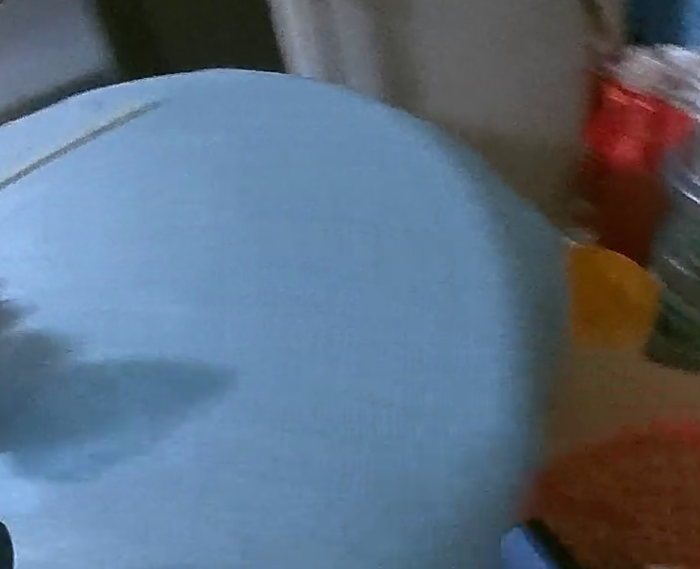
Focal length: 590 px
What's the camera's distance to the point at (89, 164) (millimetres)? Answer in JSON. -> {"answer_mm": 484}
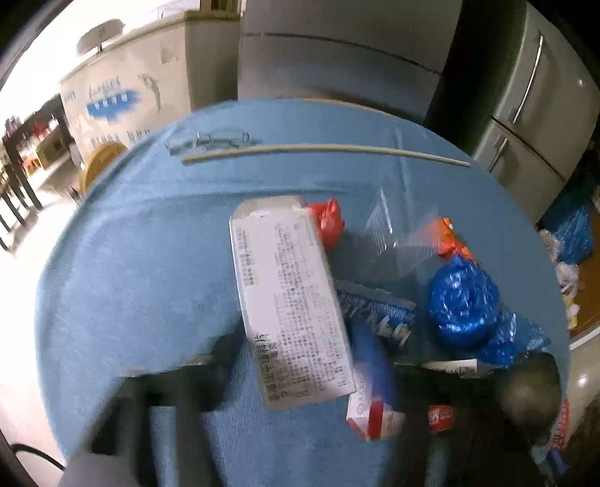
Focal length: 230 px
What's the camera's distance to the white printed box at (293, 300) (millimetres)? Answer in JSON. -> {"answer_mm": 105}
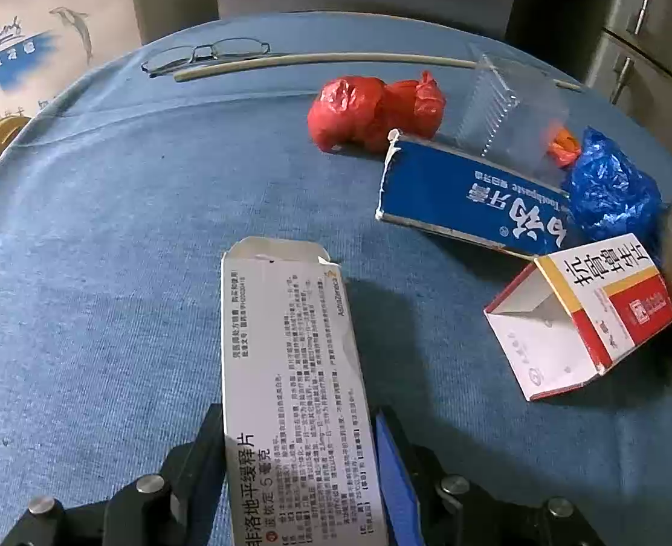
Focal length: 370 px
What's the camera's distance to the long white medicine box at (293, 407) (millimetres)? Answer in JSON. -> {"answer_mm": 106}
